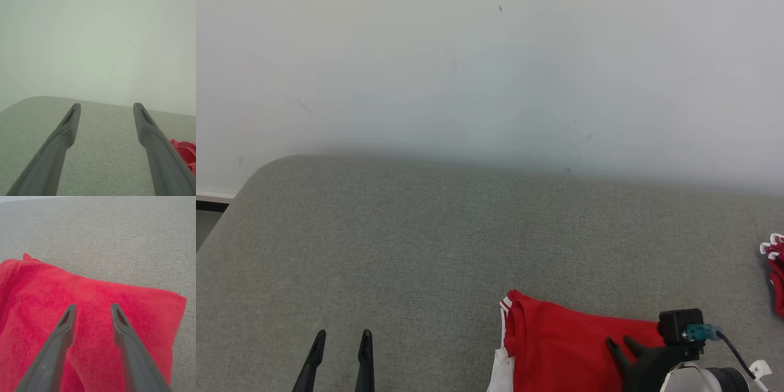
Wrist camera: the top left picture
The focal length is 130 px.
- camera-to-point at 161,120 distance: 448 millimeters.
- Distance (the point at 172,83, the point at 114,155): 562 millimeters.
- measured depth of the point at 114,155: 278 millimeters.
